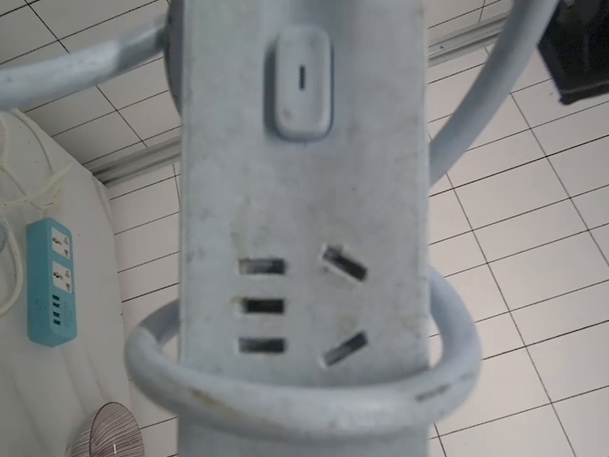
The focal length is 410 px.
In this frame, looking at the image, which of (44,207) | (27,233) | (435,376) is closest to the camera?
(435,376)

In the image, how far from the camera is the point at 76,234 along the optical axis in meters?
0.662

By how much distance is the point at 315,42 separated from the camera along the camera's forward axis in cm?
8.5

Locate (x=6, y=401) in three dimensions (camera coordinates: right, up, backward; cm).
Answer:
(-32.1, -17.5, -42.3)

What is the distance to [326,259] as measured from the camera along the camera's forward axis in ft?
0.264

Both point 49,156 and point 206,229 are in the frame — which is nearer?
point 206,229

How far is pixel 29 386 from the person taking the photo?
460 mm

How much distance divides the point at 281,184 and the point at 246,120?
0.045 feet

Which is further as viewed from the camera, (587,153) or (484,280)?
(587,153)

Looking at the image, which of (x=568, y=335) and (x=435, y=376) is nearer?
(x=435, y=376)

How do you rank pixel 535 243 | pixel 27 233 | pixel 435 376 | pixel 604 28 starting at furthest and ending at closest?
pixel 535 243, pixel 27 233, pixel 604 28, pixel 435 376

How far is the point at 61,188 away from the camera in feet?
2.172

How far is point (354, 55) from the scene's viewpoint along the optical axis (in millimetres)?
86

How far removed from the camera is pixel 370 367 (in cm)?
7.7

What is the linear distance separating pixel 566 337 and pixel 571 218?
0.583 feet

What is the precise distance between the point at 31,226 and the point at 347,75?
0.597 m

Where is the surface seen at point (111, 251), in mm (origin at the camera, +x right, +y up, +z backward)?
(-349, -43, -744)

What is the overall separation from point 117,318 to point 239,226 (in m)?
0.696

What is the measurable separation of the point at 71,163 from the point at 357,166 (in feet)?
2.415

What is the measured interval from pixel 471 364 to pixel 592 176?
0.733 metres

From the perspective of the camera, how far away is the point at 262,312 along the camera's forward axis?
0.259 ft

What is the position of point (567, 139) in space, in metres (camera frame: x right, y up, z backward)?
(0.430, 0.132, -0.705)

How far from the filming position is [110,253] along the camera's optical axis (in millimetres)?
736
